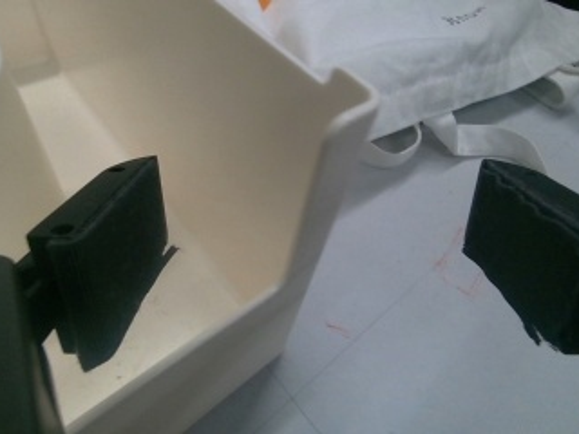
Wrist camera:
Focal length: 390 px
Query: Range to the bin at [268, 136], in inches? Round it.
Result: The bin at [268, 136] sits about 4 inches away.
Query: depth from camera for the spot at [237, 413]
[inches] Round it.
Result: Its depth is about 7 inches.
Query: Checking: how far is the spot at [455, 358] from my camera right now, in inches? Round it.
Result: 8 inches or so.
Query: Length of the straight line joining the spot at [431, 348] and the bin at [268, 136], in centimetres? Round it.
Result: Roughly 15 centimetres in a straight line.
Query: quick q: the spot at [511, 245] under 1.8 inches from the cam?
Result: no
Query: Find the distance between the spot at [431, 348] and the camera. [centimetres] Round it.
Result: The spot at [431, 348] sits about 20 centimetres away.
